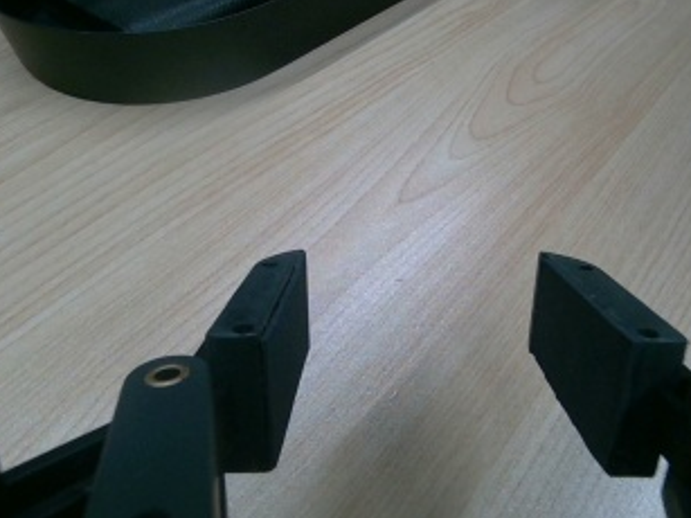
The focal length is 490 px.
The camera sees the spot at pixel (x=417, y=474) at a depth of 0.12 meters.
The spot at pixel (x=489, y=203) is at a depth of 0.17 meters.
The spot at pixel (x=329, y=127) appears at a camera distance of 0.20 meters.
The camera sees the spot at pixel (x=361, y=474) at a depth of 0.12 meters.
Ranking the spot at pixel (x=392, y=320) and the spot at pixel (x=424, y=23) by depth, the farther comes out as the spot at pixel (x=424, y=23).
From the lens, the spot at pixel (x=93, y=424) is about 0.13 meters away.
